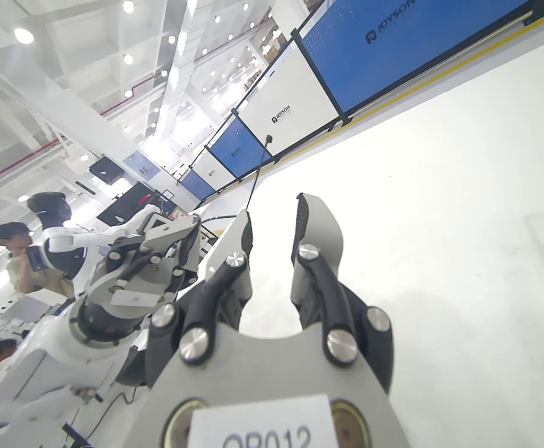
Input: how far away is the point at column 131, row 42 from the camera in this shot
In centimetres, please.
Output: 321.6
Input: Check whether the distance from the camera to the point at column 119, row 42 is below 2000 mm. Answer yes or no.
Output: No.
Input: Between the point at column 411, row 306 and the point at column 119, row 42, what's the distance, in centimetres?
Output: 492.3
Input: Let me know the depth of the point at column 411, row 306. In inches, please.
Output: 6.9
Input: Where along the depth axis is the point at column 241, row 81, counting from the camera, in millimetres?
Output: 5156
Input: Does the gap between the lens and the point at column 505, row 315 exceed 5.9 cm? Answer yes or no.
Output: Yes.
